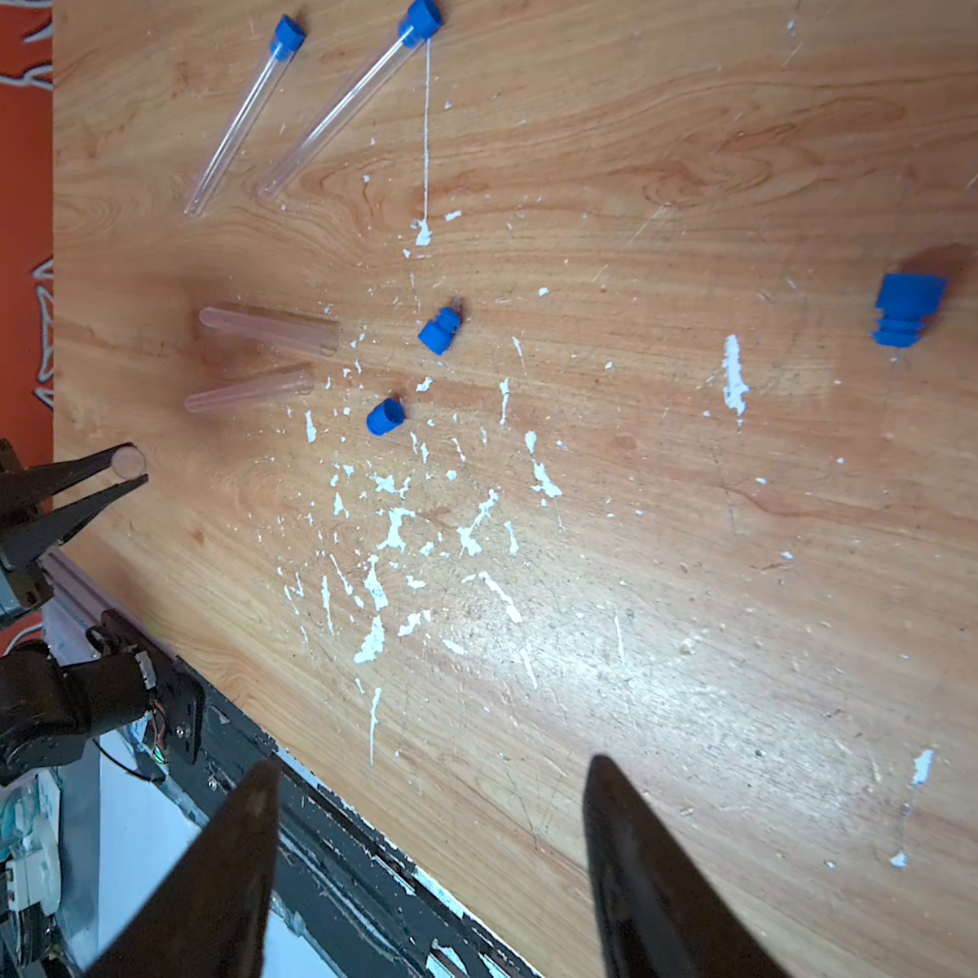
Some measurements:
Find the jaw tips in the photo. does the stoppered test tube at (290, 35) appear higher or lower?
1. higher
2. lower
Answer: 1.
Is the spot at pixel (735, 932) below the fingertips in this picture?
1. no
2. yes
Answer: 2.
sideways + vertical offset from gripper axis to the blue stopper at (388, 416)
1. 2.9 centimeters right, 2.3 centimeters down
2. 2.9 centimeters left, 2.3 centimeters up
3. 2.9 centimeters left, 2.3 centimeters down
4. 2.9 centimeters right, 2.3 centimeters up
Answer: 3.
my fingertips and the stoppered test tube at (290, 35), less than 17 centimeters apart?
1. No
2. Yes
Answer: 1.
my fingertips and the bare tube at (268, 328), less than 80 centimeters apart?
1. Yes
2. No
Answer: 1.
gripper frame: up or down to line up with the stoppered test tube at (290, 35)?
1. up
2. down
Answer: 1.
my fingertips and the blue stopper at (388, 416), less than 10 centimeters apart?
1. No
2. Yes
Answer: 1.
